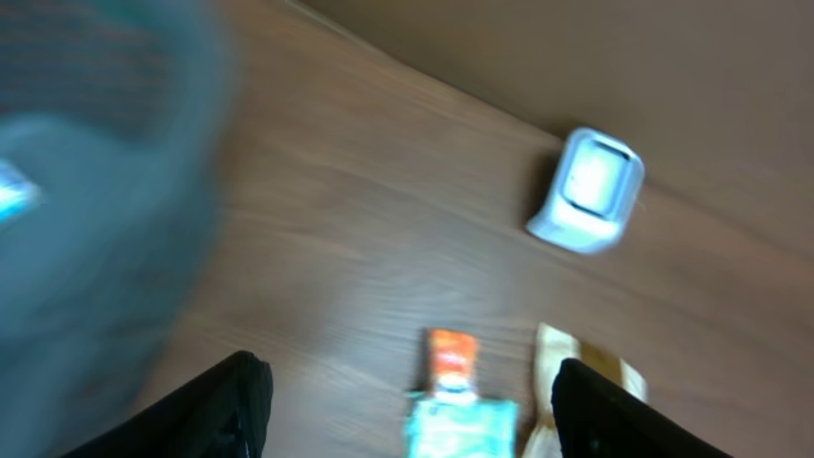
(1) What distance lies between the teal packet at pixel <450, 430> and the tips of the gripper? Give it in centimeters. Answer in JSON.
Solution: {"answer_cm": 38.9}
